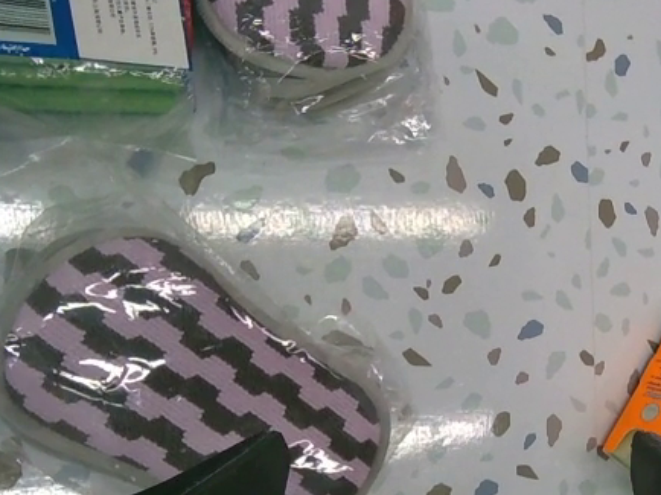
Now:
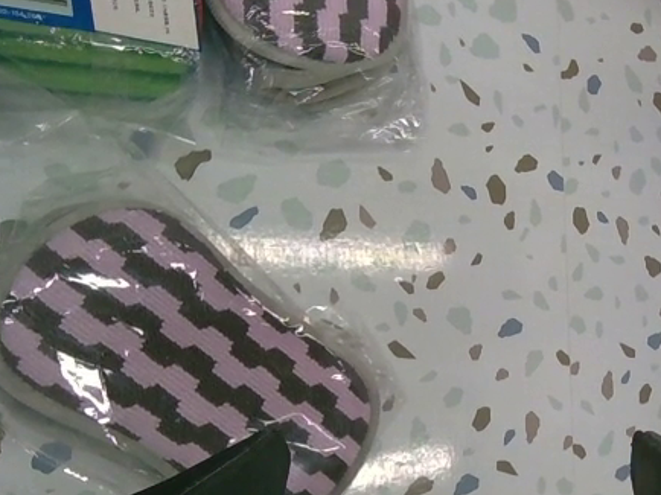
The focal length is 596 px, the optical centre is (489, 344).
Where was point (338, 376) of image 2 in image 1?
[346, 399]
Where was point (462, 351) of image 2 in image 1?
[480, 355]
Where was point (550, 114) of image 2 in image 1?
[574, 101]
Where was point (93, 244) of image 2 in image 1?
[91, 278]
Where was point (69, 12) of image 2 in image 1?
[52, 41]
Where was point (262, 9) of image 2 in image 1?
[256, 17]
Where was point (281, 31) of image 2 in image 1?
[276, 40]
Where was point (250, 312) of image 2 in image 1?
[253, 338]
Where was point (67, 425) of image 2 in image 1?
[76, 458]
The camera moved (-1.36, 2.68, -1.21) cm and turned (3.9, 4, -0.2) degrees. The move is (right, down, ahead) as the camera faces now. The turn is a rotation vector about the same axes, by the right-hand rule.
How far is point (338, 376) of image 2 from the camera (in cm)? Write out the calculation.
Same point in image 1: (346, 399)
Lens distortion: small
Without the rotation = (346, 399) rotated by (-3.9, -4, 0.2) degrees = (299, 441)
Parallax in y = 441 − 376 = 65 px
Pixels from centre = 441 − 344 = 97 px
Depth = (focal length × move down − pixels from centre × move ahead) / parallax = (596 × 2.68 − 97 × (-1.21)) / 65 = (1597.28 − (-117.37)) / 65 = 1714.65 / 65 = 26.4 cm
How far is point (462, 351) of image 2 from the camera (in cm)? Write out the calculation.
Same point in image 1: (480, 355)
Lens distortion: small
Without the rotation = (480, 355) rotated by (-3.9, -4, 0.2) degrees = (438, 396)
Parallax in y = 396 − 351 = 45 px
Pixels from centre = 396 − 344 = 52 px
Depth = (focal length × move down − pixels from centre × move ahead) / parallax = (596 × 2.68 − 52 × (-1.21)) / 45 = (1597.28 − (-62.92)) / 45 = 1660.2 / 45 = 36.9 cm
